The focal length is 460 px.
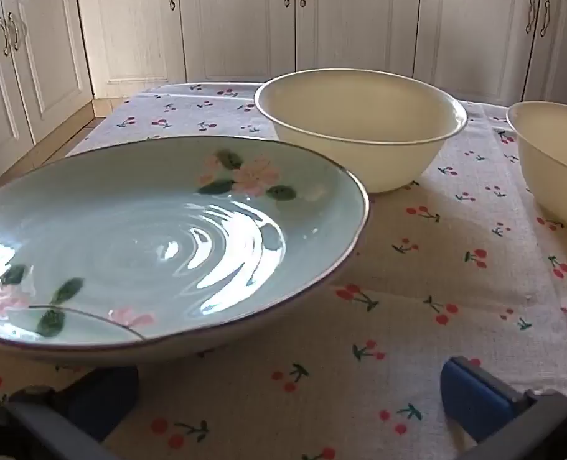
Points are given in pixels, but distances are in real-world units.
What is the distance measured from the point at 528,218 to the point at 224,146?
155 millimetres

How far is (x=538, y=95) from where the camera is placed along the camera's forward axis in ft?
4.212

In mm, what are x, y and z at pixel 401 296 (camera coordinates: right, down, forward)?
(46, 26, 176)

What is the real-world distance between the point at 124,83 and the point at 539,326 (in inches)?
62.73

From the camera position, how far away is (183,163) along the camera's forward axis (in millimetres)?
200

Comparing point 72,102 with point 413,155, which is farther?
point 72,102

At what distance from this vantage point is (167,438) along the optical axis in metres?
0.125

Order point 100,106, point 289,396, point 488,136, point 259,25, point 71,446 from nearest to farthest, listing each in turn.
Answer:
point 71,446 → point 289,396 → point 488,136 → point 259,25 → point 100,106

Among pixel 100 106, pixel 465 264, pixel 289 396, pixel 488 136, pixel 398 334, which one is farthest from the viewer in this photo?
pixel 100 106

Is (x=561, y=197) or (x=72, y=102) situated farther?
(x=72, y=102)

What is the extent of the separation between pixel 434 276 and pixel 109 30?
60.69 inches

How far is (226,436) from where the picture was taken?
126mm

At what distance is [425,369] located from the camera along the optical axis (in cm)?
14.7

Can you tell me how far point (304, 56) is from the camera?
1369 mm

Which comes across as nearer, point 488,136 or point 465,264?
point 465,264

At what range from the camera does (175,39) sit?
139.3 centimetres

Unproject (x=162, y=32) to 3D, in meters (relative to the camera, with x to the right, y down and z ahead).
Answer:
(-0.393, -0.644, 1.384)

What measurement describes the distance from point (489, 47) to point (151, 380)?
1.413 m

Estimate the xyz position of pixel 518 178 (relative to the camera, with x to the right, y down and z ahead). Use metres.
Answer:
(0.139, -0.032, 0.252)

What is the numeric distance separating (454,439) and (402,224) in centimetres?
11.1

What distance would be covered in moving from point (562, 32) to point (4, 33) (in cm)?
160.7

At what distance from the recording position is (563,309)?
6.50 inches

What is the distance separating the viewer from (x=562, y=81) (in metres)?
1.233
